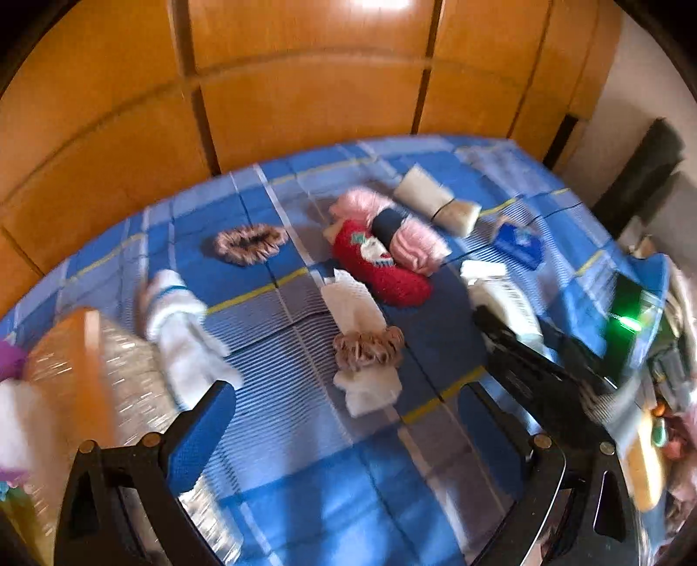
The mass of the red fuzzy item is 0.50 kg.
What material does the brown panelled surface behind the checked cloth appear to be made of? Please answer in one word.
Wood
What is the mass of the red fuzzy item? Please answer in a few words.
It is 0.50 kg.
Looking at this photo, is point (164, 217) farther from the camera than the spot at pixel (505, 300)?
Yes.
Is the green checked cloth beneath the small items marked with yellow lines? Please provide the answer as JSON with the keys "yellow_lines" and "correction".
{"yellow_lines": true, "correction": "The checked cloth is mainly blue, not green."}
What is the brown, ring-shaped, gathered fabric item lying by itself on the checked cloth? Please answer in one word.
Scrunchie
